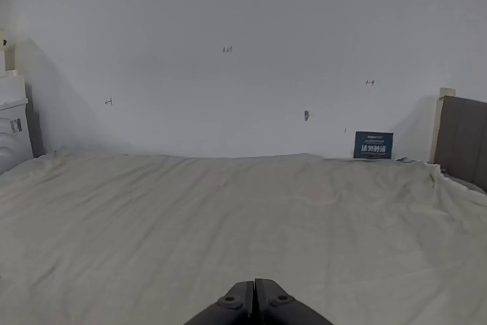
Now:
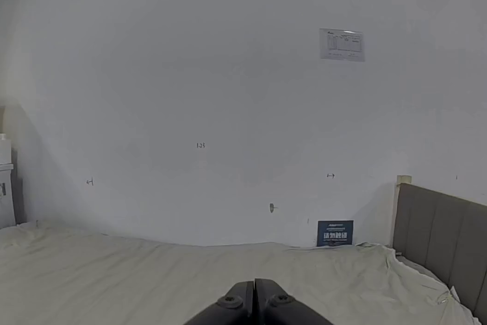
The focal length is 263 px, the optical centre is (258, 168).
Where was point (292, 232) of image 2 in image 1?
[328, 142]
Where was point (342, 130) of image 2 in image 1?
[381, 34]
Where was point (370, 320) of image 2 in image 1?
[423, 232]
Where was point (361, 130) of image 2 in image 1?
[402, 37]
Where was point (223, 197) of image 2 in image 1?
[253, 104]
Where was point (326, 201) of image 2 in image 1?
[363, 111]
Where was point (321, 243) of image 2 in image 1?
[358, 155]
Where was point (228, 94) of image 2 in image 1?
out of view
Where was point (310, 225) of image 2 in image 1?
[347, 136]
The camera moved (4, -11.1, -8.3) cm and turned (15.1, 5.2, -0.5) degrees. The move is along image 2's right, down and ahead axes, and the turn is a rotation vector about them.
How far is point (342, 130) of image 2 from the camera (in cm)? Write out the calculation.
Match in image 1: (381, 34)
Lens distortion: too large to triangulate
Estimated depth ~ 118.0 cm
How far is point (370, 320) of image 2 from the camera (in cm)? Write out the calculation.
Match in image 1: (423, 232)
Lens distortion: too large to triangulate
Estimated depth ~ 57.3 cm
